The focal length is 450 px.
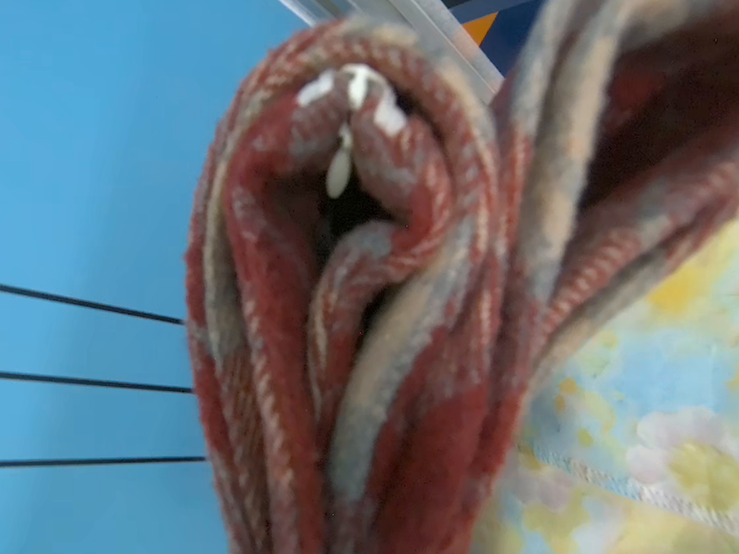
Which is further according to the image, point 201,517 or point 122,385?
point 201,517

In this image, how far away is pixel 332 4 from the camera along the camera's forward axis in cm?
26.3

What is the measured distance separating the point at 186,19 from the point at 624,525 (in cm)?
29.6

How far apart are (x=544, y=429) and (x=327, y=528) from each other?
0.19 m

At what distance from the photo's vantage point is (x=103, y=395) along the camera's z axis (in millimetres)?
206

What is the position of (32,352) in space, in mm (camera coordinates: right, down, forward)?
(-152, 32, 181)

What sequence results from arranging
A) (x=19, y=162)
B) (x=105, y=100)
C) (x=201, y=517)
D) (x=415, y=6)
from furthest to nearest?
(x=415, y=6) > (x=201, y=517) > (x=105, y=100) > (x=19, y=162)

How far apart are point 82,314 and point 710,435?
0.873 ft

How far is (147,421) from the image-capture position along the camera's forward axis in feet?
0.73

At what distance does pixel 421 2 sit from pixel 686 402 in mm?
238

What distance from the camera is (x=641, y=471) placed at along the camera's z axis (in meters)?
0.20

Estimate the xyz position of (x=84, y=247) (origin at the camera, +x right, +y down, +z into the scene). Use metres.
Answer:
(-0.133, -0.013, 0.193)

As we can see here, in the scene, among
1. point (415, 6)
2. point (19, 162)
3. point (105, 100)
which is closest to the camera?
point (19, 162)

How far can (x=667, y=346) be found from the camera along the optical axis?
7.69 inches

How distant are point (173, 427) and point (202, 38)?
0.20 metres

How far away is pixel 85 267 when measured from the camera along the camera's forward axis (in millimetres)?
194

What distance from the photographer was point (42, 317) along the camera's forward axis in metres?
0.18

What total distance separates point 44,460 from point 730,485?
0.28 metres

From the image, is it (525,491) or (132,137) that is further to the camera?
(525,491)

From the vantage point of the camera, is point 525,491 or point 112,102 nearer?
point 112,102

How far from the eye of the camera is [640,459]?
198 millimetres

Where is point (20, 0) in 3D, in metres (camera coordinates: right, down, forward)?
(-0.141, -0.105, 0.166)

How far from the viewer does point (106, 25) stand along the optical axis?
0.625ft
